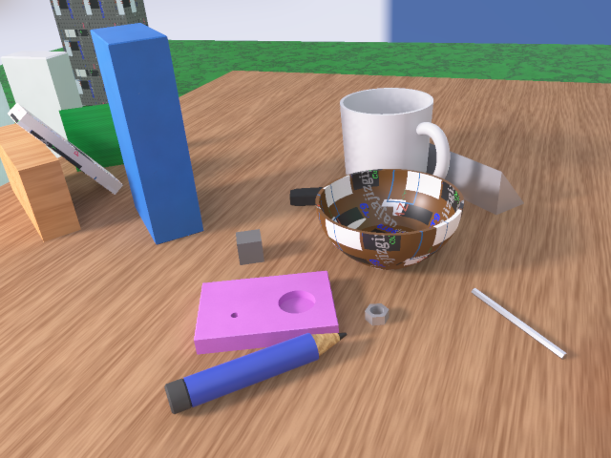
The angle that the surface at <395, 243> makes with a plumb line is 8 deg.
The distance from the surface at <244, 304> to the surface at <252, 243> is 0.06 m.
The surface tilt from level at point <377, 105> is 87 deg.
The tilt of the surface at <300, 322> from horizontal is 1 deg.
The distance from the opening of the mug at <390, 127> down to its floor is 0.08 m.
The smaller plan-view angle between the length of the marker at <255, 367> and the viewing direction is 67 deg.
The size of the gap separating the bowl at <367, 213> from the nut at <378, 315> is 0.03 m.
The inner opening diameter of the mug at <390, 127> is 0.07 m.
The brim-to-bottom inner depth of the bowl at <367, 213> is 0.04 m.
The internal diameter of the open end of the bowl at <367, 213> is 0.10 m.
